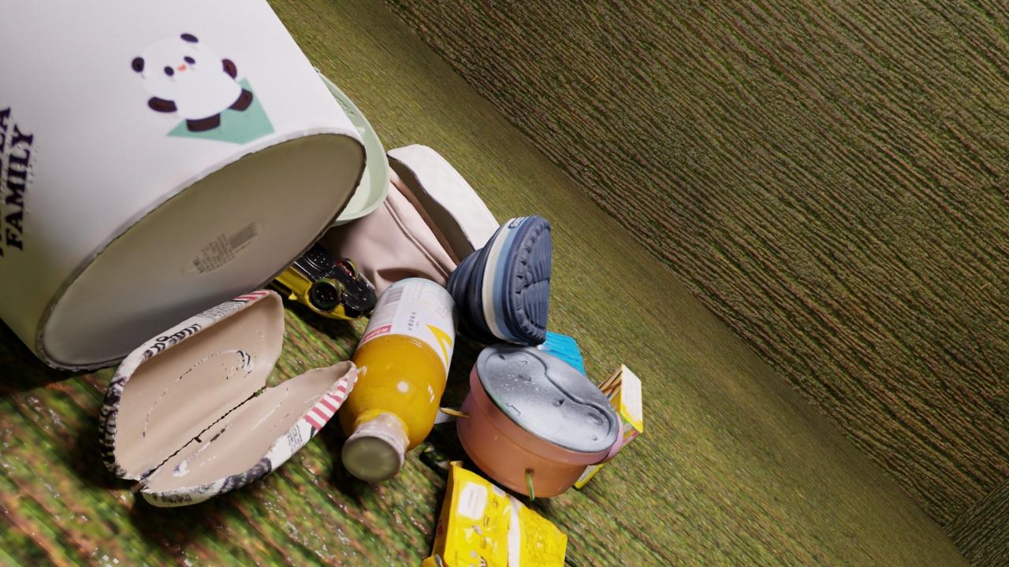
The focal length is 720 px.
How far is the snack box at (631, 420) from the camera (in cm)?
72.8
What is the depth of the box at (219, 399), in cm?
38.4
